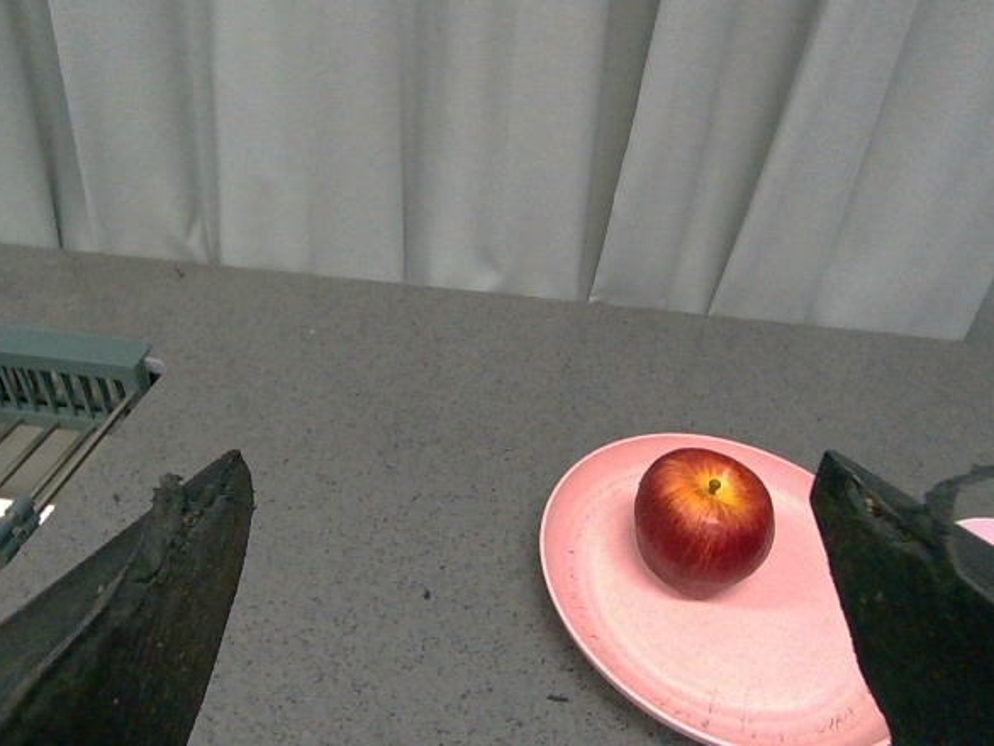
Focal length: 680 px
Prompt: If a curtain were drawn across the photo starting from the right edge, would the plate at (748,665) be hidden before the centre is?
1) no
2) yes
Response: 2

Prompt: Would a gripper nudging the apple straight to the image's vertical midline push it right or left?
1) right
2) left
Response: 2

